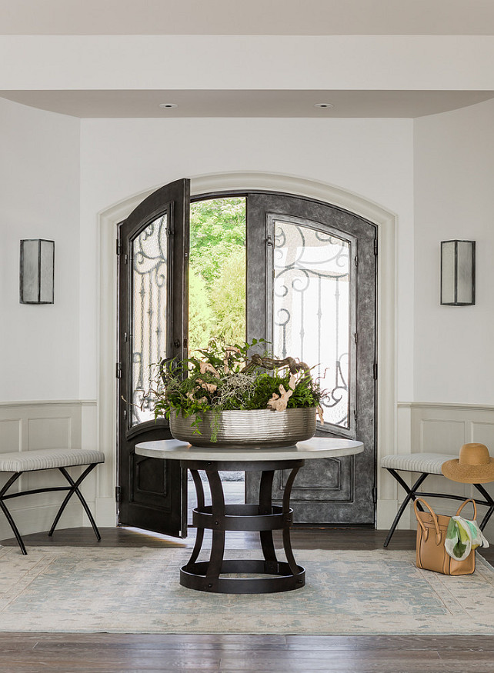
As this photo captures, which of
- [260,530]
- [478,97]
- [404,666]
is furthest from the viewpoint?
[478,97]

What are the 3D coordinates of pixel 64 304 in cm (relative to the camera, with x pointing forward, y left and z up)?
(591, 136, 24)

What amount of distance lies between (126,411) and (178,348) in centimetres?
84

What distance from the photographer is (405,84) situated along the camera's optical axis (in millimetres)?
5301

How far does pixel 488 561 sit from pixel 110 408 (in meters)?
2.85

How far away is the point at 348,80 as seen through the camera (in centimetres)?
530

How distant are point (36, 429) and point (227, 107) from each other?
270 centimetres

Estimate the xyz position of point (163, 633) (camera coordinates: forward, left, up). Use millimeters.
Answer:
(3508, 369, -1312)

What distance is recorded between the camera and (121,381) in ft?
19.5

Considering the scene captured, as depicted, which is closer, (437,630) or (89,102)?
(437,630)

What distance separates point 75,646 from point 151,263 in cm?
300

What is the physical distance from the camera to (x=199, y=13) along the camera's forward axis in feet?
16.1

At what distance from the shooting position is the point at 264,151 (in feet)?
19.5

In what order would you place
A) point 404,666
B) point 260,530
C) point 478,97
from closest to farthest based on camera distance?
point 404,666 < point 260,530 < point 478,97

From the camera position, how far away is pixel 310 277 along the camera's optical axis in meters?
6.03

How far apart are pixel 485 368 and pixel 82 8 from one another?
354 centimetres

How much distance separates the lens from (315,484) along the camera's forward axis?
5.95 m

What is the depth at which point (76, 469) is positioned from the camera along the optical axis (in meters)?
5.91

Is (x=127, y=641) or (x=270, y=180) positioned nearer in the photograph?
(x=127, y=641)

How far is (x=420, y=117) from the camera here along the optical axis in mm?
5879

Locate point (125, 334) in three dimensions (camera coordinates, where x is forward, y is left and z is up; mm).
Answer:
(5836, 891, 17)

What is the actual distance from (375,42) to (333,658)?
12.8ft

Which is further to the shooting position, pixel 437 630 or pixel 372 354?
pixel 372 354
